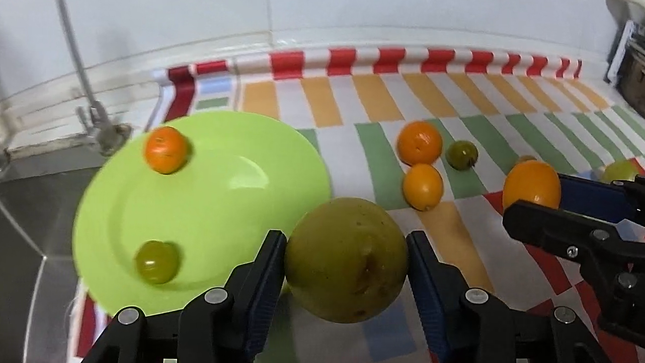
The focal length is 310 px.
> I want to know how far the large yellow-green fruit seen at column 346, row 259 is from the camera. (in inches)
3.7 inches.
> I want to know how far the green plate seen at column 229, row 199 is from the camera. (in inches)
9.2 inches.
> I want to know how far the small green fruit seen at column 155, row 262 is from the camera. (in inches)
6.4 inches.
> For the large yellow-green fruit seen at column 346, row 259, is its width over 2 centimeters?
Yep.
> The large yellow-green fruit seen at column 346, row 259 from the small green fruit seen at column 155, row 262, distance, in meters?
0.144 meters.
